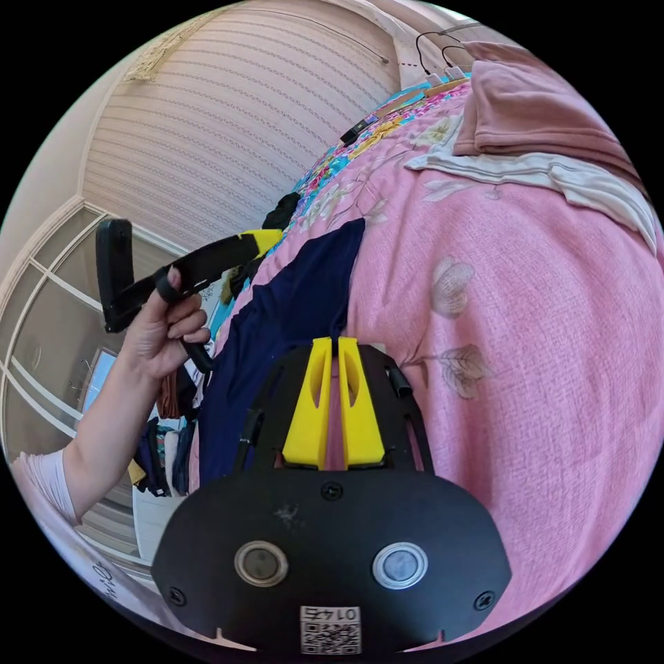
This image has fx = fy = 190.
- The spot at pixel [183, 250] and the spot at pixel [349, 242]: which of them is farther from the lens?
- The more distant is the spot at pixel [183, 250].
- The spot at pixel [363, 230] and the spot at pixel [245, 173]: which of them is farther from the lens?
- The more distant is the spot at pixel [245, 173].
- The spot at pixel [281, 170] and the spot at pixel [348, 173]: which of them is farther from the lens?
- The more distant is the spot at pixel [281, 170].
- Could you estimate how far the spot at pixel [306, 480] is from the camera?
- Close to 1.8 inches.
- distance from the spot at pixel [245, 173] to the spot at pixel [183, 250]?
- roughly 37.0 inches
